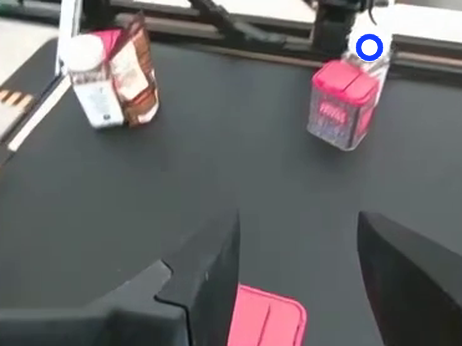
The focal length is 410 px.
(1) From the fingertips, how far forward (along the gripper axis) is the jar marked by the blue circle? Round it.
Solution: 36 cm
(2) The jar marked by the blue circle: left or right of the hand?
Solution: Right
